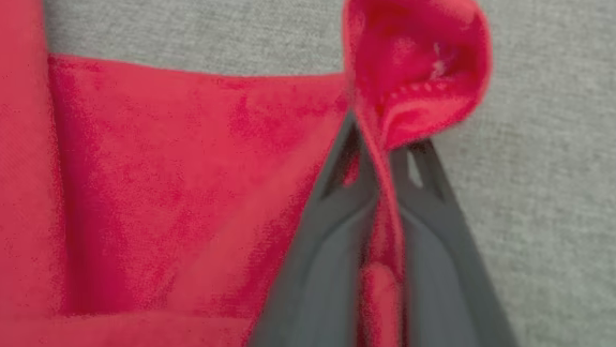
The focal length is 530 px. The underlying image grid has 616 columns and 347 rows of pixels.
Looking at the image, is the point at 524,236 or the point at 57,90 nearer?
the point at 524,236

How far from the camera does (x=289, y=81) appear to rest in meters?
0.135

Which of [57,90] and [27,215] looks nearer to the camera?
[27,215]

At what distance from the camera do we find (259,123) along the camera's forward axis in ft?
0.425

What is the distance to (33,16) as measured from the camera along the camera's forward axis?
0.146 m

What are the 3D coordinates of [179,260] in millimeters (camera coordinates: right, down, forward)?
(-26, 17, 116)

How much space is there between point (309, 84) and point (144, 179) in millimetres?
44

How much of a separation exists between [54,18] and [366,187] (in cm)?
12.5

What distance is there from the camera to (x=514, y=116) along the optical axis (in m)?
0.125

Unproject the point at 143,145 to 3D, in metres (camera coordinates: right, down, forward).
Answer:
(-0.038, -0.007, 0.131)

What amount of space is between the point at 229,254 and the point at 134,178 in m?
0.037

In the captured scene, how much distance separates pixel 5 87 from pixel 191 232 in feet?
0.194

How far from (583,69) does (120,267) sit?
12.1 centimetres

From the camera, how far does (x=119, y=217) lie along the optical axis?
0.123 m

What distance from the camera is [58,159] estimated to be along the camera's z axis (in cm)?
13.1

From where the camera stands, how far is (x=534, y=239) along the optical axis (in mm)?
111

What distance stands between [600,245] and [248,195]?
0.077 meters

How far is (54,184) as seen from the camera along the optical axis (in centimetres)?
12.2

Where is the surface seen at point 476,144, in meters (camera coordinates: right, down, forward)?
(0.040, -0.007, 0.123)

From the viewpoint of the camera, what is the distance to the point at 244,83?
0.451 feet
